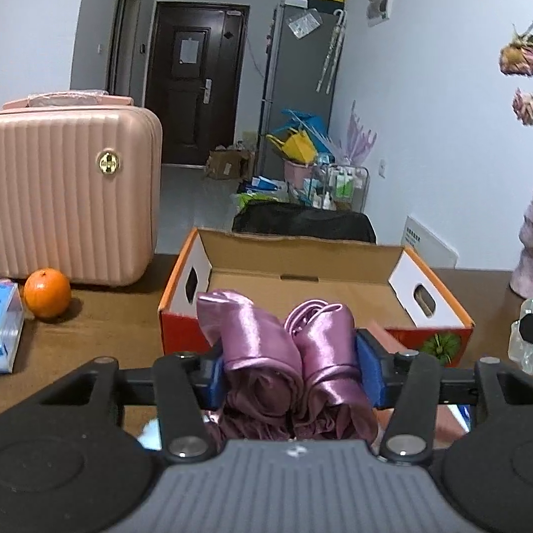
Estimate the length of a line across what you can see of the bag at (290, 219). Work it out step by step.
Real size ~ 46.5 cm
Edge pixels: (236, 215), (372, 226)
Apparent size = sqrt((372 - 236)**2 + (226 - 215)**2) = 136 px
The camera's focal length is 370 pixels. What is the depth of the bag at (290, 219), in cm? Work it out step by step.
Distance = focal length * real size / apparent size = 370 * 46.5 / 136 = 126.5 cm
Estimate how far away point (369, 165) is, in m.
2.096
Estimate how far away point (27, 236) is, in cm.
39.7
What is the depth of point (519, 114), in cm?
55.9
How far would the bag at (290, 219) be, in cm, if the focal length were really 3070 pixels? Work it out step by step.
Distance = focal length * real size / apparent size = 3070 * 46.5 / 136 = 1049.7 cm
